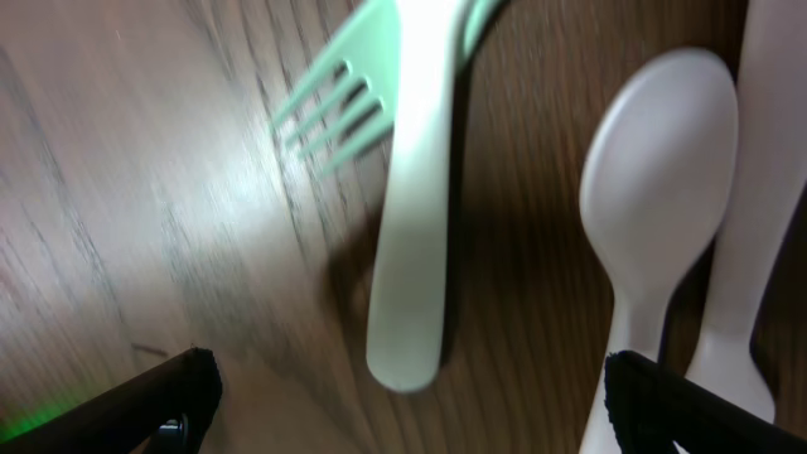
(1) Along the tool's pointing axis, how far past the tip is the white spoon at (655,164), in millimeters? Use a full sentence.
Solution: Counting only the direction the gripper points, the white spoon at (655,164) is ahead of the jaw tips by 23 mm.
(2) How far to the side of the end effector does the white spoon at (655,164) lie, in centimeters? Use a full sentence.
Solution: The TCP must translate sideways to align with the white spoon at (655,164), by 6.0 cm to the right.
